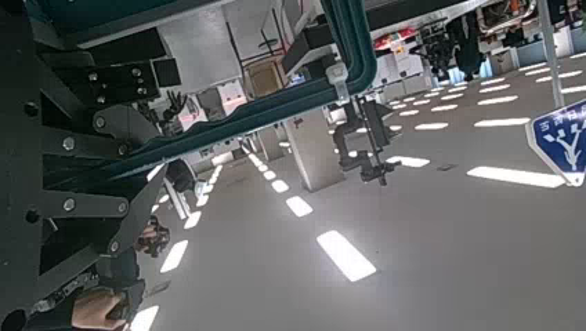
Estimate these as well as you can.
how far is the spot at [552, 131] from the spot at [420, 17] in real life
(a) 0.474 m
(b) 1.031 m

b

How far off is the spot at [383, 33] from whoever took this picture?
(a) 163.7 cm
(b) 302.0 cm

a

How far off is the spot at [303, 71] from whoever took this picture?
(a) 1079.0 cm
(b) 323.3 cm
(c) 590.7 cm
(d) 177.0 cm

d

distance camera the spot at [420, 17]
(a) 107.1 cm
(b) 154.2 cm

b

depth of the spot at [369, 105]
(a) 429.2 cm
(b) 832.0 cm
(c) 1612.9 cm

a

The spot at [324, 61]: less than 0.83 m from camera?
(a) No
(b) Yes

a

